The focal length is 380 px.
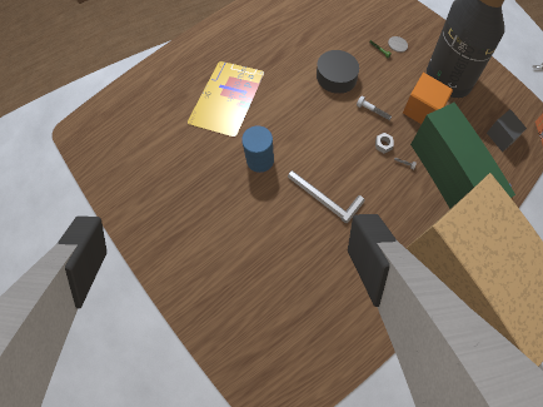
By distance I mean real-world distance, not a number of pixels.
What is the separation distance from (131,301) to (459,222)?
0.272 meters

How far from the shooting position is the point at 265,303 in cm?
31.3

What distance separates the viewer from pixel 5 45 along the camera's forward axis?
172.9cm

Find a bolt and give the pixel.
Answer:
[387,54]

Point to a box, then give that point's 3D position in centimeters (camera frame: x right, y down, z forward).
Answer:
[501,269], at (15.6, 4.6, 22.6)

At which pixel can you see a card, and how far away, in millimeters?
[227, 99], 382 millimeters

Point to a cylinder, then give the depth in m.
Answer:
(258, 148), 0.316 m

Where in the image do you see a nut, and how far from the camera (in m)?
(380,145), 0.349 m

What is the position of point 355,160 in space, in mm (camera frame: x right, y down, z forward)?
(80, -39, 354)

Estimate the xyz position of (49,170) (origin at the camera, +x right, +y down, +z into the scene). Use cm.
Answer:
(-24.0, -3.4, 36.6)

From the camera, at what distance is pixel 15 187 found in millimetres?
361

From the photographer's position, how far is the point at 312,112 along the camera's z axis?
0.374 metres

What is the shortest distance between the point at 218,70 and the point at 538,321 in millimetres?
377

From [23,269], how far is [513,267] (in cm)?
43.0

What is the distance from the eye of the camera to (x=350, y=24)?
1.358ft

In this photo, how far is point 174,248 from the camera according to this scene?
0.331 metres

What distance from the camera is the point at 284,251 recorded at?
0.328m

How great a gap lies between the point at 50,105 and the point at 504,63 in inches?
22.06

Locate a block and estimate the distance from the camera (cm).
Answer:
(454, 154), 29.4 cm

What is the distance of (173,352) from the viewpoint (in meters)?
0.302
